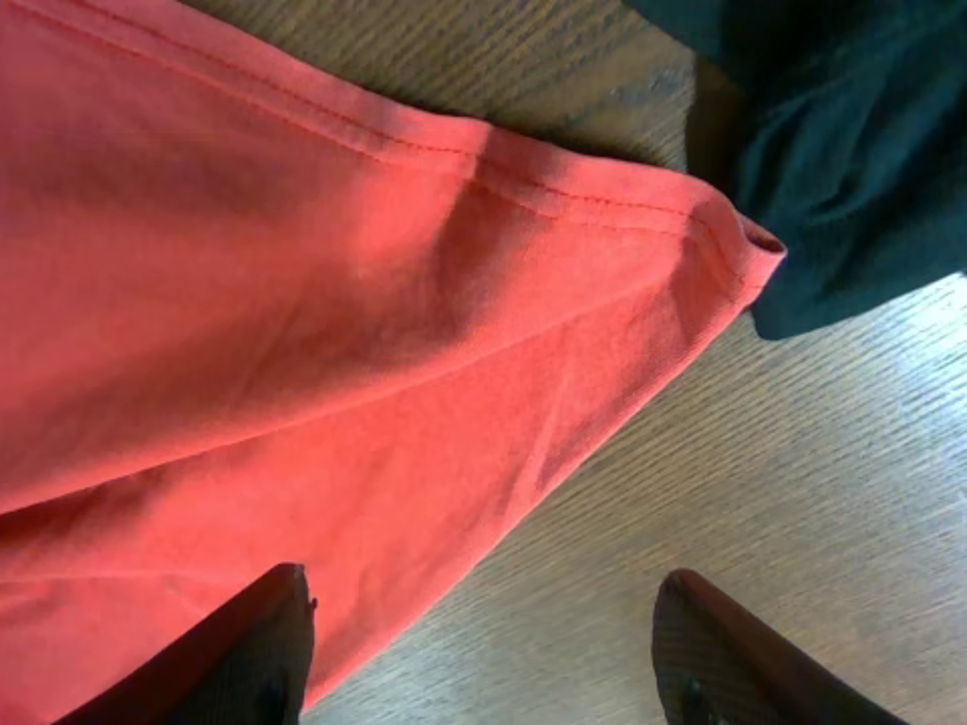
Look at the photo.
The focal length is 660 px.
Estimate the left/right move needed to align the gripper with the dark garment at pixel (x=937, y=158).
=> Best guess: 9.8 cm to the right.
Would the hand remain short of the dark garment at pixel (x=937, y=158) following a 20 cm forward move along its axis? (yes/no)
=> no
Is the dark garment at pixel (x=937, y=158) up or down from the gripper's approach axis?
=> It's up.
